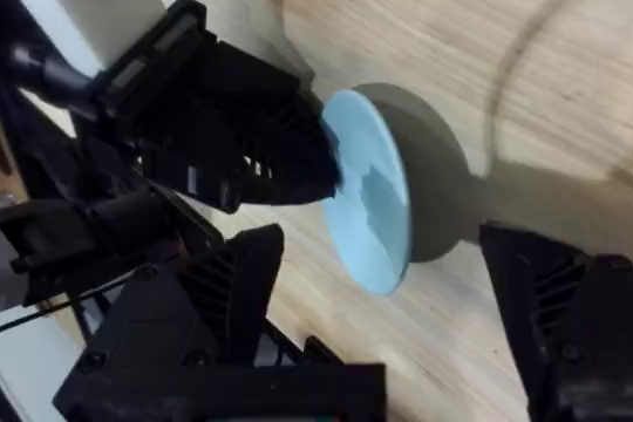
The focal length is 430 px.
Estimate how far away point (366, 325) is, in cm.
33.7
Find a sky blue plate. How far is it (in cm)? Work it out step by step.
Location: (367, 211)
Opposite edges: (359, 93), (371, 291)
Span in pixels = √((371 - 359)² + (291 - 93)²) = 198 px
Physical span ≈ 11.0 cm
Distance = focal length · physical span / span in pixels = 430 · 11.0 / 198 = 23.9 cm
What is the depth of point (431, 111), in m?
0.219
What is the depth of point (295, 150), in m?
0.246
